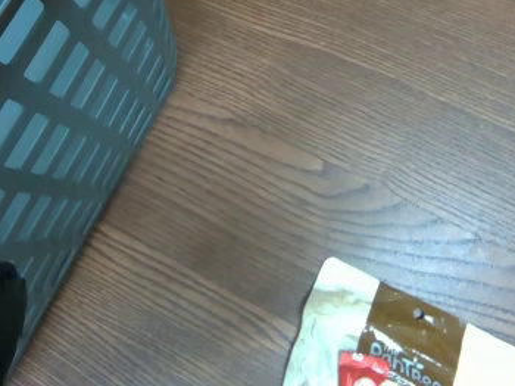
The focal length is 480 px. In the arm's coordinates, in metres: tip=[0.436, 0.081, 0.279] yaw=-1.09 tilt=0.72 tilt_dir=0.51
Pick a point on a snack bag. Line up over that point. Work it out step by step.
Snack bag: at (367, 320)
Going straight down, the gripper lands at: (279, 263)
Offset right in the image ≈ 0.065 m
Offset up in the image ≈ -0.040 m
Image right, in the arm's axes = (cos(yaw), sin(yaw)) = (cos(-1.09), sin(-1.09)) = (0.462, -0.887)
Image up, in the arm's axes = (-sin(yaw), cos(yaw)) = (0.887, 0.462)
Move = offset right × image right + offset up × image up = 0.065 × (0.462, -0.887) + (-0.040) × (0.887, 0.462) = (-0.005, -0.076) m
Goal = tip + move = (0.436, 0.081) + (-0.005, -0.076) = (0.431, 0.005) m
Length of the move = √((-0.005)² + (-0.076)²) = 0.076 m
Lined up before the move (within 0.02 m)? 0.076 ≥ 0.02, so no
